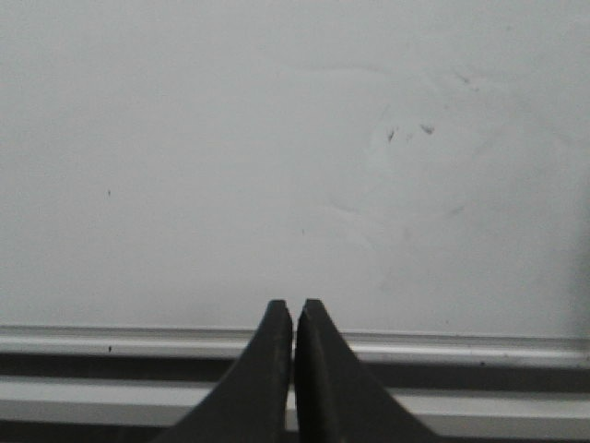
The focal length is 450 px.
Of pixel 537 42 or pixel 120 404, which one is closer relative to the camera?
pixel 537 42

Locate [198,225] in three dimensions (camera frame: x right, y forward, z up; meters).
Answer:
(-0.052, 0.243, -0.012)

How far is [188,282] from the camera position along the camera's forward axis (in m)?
0.26

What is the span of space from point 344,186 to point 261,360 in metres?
0.16

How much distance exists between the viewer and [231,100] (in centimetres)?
21.7

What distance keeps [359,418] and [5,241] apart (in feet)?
0.81

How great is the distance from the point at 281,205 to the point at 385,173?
56 mm

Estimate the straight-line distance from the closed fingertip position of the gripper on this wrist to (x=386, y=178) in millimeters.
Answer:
130

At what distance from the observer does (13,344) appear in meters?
0.28

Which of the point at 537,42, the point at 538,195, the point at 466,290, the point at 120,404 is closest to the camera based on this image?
the point at 537,42

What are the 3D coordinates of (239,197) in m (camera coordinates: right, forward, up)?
(-0.029, 0.236, 0.003)

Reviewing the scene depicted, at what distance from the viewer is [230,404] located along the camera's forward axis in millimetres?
69

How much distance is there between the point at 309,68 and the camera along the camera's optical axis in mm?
210

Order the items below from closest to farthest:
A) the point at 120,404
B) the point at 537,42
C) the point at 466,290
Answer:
1. the point at 537,42
2. the point at 466,290
3. the point at 120,404

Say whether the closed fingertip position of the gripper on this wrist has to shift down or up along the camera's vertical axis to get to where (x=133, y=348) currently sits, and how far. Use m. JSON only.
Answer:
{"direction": "down", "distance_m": 0.054}

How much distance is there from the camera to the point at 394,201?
0.766 ft

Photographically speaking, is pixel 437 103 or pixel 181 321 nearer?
pixel 437 103

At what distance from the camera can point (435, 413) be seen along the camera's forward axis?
287 millimetres

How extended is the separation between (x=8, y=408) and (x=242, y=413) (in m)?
0.30

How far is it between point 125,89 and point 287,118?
3.05 inches

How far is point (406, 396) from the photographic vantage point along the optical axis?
0.29 meters

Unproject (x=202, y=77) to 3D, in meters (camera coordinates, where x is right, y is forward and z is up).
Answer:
(-0.044, 0.214, 0.059)

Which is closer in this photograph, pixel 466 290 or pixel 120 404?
pixel 466 290

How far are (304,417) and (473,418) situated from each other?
0.24 metres

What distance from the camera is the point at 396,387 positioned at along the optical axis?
0.958 ft

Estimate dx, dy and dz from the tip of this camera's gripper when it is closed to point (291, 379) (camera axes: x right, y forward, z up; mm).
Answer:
(-1, 7, -14)

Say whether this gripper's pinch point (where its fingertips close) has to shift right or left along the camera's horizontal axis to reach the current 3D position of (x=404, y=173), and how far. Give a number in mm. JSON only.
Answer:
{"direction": "right", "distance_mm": 55}
